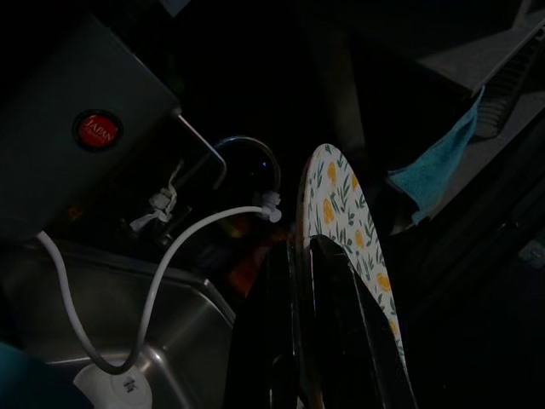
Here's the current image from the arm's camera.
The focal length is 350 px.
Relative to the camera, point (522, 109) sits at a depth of 88 cm.
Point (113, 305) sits 57 cm from the camera.
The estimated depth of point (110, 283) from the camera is 54 cm.
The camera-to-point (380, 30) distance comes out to 49 cm.
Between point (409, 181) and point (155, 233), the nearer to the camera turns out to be point (409, 181).
